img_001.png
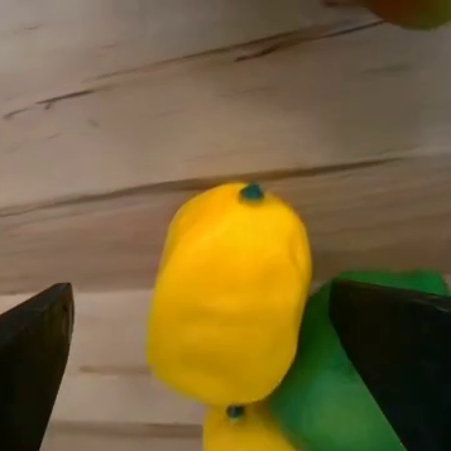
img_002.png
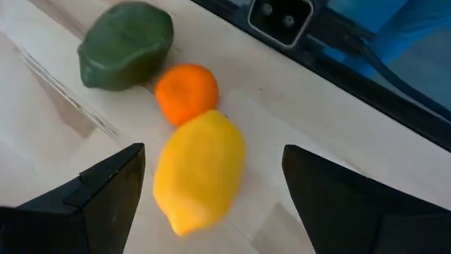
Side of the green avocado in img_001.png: right.
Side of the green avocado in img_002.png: left.
